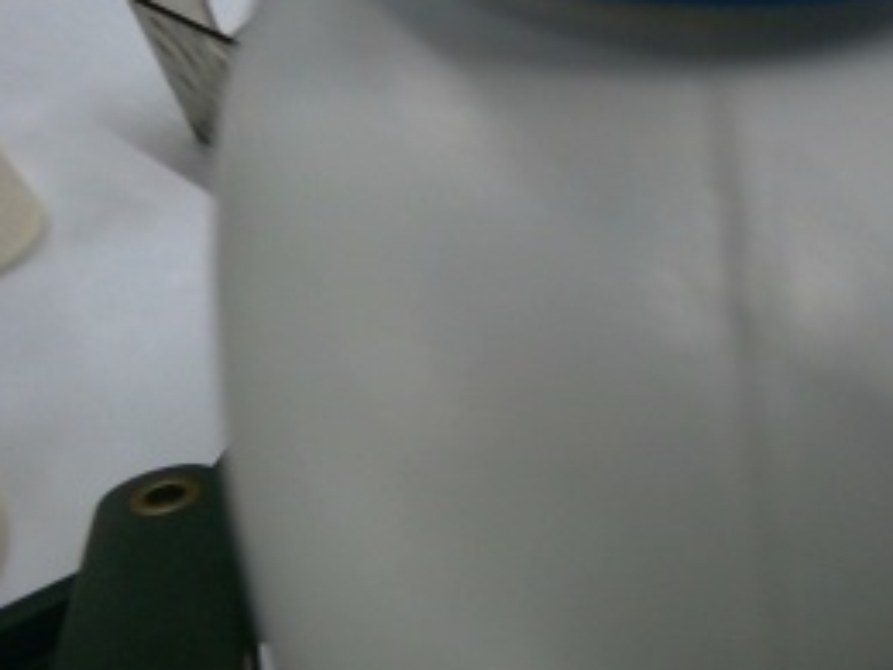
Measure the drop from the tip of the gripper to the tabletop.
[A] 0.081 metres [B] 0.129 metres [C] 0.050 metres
B
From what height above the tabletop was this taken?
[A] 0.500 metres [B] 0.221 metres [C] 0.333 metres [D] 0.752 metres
B
